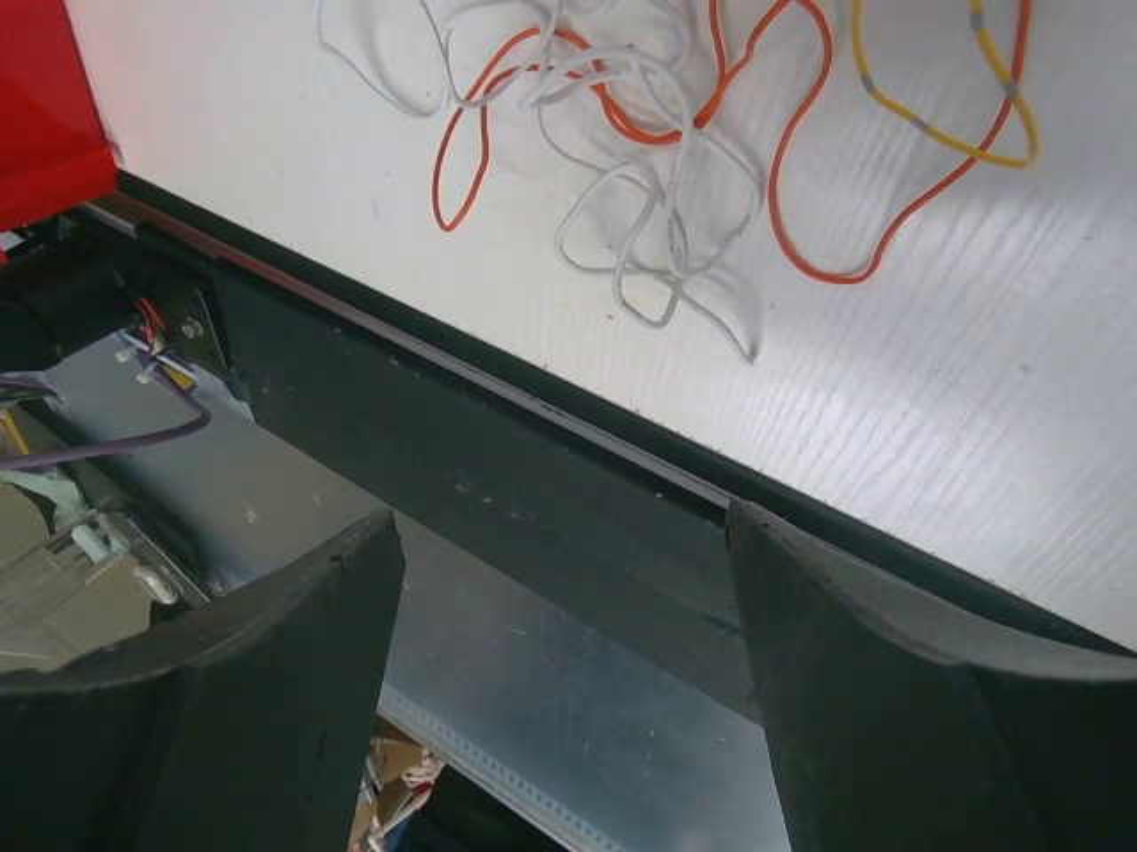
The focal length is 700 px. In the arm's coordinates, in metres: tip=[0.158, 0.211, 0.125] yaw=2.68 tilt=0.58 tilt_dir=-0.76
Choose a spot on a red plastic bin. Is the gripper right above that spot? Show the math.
Red plastic bin: at (57, 164)
Going straight down, the gripper lands at: (755, 288)
Error right in the image ≈ -0.362 m
Error up in the image ≈ -0.016 m (as if seen from straight overhead; perspective puts the point's pixel above the landing spot)
Image right, in the arm's axes = (cos(yaw), sin(yaw)) = (cos(2.68), sin(2.68)) = (-0.895, 0.445)
Image up, in the arm's axes = (-sin(yaw), cos(yaw)) = (-0.445, -0.895)
Move = error right × image right + error up × image up = -0.362 × (-0.895, 0.445) + (-0.016) × (-0.445, -0.895) = (0.331, -0.147) m
Goal = tip + move = (0.158, 0.211) + (0.331, -0.147) = (0.489, 0.064) m
Distance to move = √(0.331² + (-0.147)²) = 0.362 m
Lined up (within 0.02 m)? 0.362 ≥ 0.02, so no
